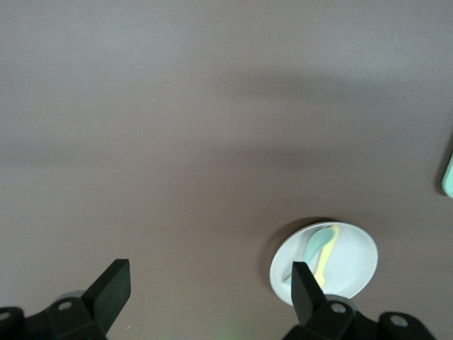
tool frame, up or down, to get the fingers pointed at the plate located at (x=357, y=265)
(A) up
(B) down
(B)

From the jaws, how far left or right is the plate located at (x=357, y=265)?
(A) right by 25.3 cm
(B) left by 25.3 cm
(A)

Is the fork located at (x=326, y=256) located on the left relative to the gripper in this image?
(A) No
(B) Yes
(A)

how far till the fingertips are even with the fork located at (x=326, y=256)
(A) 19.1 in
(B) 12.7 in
(B)

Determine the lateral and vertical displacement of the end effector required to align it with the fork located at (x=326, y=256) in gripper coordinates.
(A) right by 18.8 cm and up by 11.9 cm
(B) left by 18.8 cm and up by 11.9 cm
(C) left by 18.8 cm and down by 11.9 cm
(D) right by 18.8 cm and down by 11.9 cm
(D)

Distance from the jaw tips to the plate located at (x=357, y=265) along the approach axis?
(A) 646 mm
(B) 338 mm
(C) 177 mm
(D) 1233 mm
(B)

